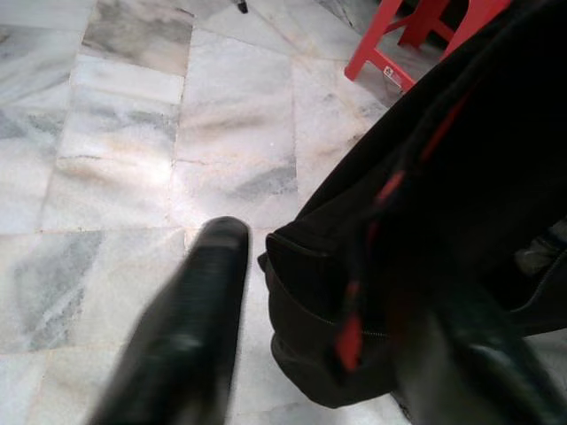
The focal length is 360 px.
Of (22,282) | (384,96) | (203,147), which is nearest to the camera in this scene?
(22,282)

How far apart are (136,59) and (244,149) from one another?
0.438 metres

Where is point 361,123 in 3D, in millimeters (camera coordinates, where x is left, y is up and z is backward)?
(-217, 261, -1064)

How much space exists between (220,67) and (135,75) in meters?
0.244

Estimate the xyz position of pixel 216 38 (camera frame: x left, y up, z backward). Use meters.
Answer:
(0.228, 0.551, -1.133)

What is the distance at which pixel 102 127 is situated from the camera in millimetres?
916

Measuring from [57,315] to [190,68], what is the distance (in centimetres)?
74.1

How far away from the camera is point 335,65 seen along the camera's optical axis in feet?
3.816

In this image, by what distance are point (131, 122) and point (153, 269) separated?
414 mm

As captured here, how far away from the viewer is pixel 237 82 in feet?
3.469

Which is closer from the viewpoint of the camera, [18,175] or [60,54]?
[18,175]

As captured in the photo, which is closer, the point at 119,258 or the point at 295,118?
the point at 119,258

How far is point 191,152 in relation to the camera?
920 mm

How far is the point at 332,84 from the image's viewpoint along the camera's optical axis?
3.670 feet

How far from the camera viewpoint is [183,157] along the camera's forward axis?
0.911 meters

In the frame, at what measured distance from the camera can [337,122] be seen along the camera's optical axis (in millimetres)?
1050

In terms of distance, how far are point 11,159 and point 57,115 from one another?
6.20 inches

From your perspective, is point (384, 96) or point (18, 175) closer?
point (18, 175)

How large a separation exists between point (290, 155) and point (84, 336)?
0.628 meters

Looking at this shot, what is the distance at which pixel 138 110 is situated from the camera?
0.956 metres

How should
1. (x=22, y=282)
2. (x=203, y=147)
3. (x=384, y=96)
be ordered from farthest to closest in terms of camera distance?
(x=384, y=96), (x=203, y=147), (x=22, y=282)

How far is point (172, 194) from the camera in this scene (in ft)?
2.813

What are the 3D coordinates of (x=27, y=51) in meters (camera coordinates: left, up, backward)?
(0.731, 0.447, -0.993)
